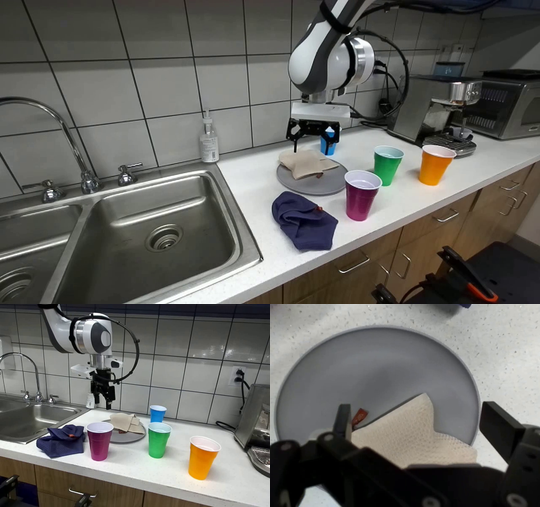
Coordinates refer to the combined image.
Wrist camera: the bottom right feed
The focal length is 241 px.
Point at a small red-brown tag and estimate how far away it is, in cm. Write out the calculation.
Location: (359, 416)
Opposite edges: (353, 426), (364, 409)
Apparent size = sqrt((364 - 353)^2 + (426 - 409)^2) = 20 px
True size ≈ 2.7 cm
Distance = focal length * true size / apparent size = 241 * 2.7 / 20 = 32.5 cm
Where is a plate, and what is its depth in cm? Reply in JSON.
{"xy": [372, 358], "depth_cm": 28.7}
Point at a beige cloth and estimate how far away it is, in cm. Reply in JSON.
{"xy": [403, 431], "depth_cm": 29.4}
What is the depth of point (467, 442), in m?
0.332
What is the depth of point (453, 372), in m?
0.293
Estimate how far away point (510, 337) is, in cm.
28.9
